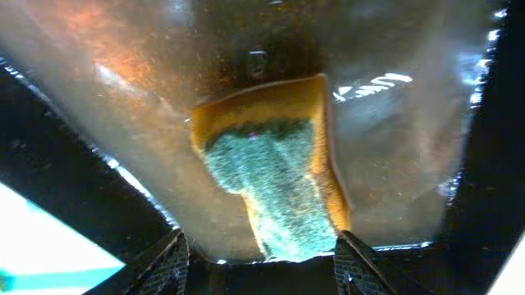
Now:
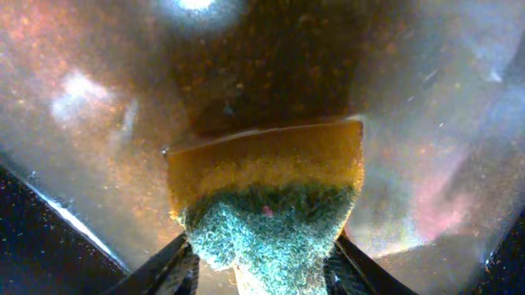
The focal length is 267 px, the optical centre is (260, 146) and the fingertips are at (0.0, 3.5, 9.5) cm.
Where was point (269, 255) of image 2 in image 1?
[259, 171]
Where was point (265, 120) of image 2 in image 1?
[256, 82]
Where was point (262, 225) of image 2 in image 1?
[251, 148]
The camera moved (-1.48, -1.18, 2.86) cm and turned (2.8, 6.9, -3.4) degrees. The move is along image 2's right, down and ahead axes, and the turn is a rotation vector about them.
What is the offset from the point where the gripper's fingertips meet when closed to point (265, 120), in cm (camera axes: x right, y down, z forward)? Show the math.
In image 1: (256, 82)
Lens distortion: small
Corrected for the turn = (256, 82) rotated by (-2.8, -6.9, 3.4) degrees = (227, 94)
Parallax in x = 227 − 265 = -38 px
Pixels from centre = 227 − 260 = -33 px
Depth = (focal length × move right − pixels from centre × move ahead) / parallax = (267 × (-1.48) − (-33) × 2.86) / (-38) = (-395.16 − (-94.38)) / (-38) = -300.78 / (-38) = 7.9 cm
Right of the camera = (x − centre x) × depth / focal length = (265 − 260) × 7.9 / 267 = 0.1 cm
Down from the camera = (y − centre y) × depth / focal length = (120 − 146) × 7.9 / 267 = -0.8 cm
From the fingertips = (right, down, depth) − fingertips = (0.1, -0.8, 7.9) − (0.0, 3.5, 9.5) = (0.1, -4.3, -1.6) cm
If I closed now, would that point be between the fingertips? no
